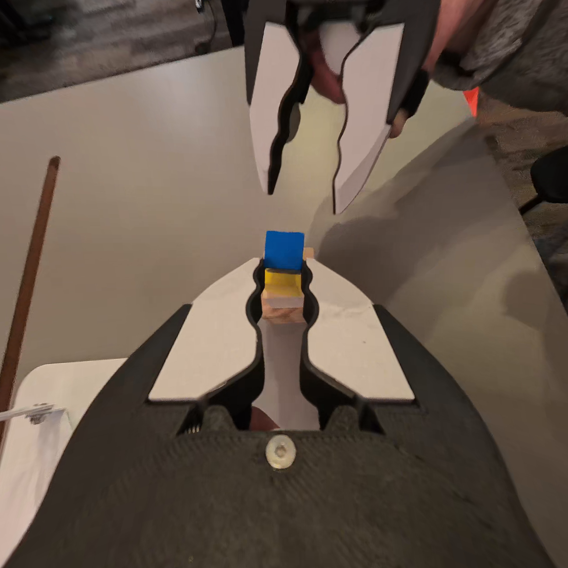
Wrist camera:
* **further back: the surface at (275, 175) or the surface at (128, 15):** The surface at (128, 15).
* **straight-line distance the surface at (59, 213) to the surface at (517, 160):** 1.66 meters.
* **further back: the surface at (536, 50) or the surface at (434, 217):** The surface at (434, 217).
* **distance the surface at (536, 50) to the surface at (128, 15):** 2.92 meters.
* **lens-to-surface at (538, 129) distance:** 1.14 meters.
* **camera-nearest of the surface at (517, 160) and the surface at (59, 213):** The surface at (59, 213).
